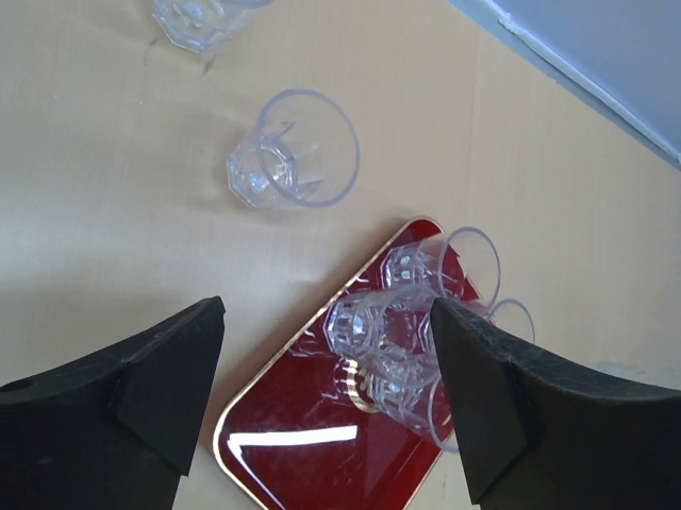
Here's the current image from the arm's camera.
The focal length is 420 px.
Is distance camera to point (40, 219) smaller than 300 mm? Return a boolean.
True

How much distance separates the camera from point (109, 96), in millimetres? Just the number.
231

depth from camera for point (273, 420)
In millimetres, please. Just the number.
270

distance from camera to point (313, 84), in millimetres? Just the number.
306

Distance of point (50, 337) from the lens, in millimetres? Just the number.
212

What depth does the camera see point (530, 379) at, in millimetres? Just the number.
76

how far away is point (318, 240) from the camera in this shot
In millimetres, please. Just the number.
303

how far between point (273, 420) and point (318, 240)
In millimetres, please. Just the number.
126

